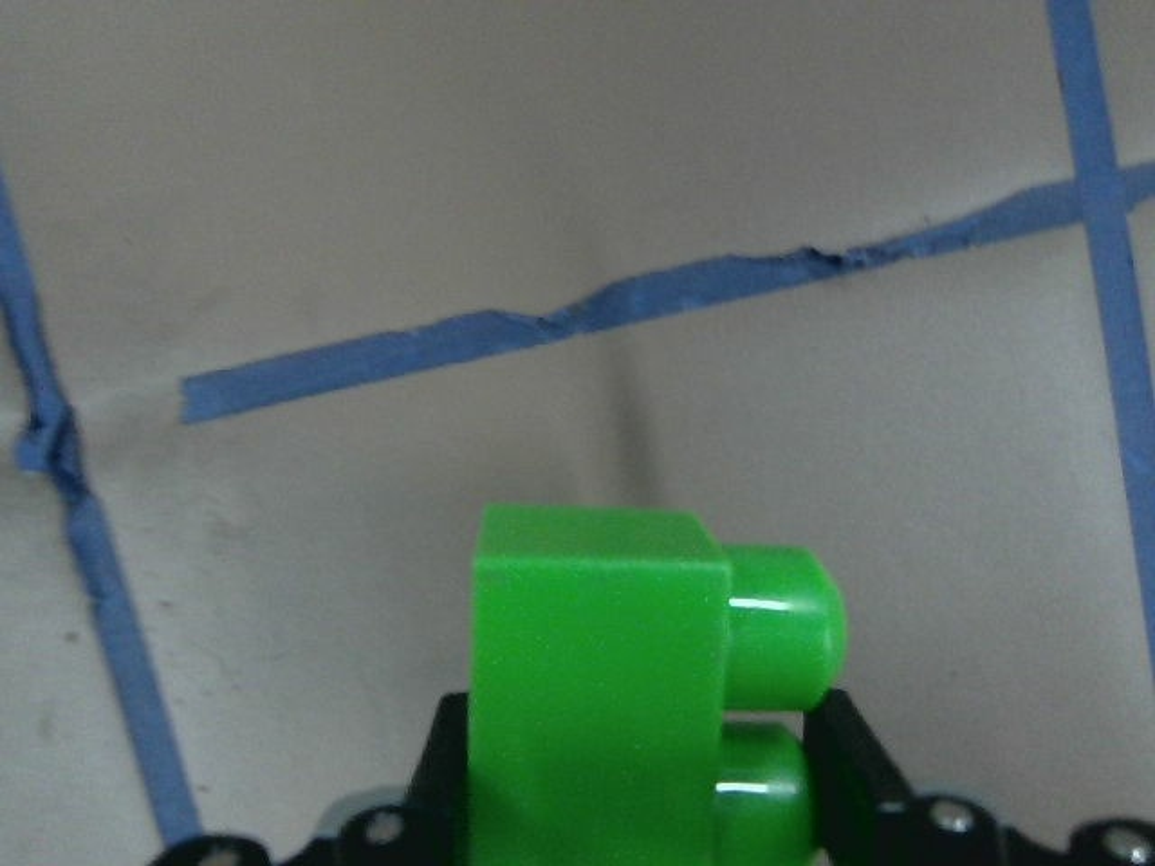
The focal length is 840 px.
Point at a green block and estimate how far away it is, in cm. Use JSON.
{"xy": [623, 630], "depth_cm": 12.4}
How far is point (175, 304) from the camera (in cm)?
18.4
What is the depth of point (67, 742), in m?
0.194
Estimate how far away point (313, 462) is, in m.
0.189
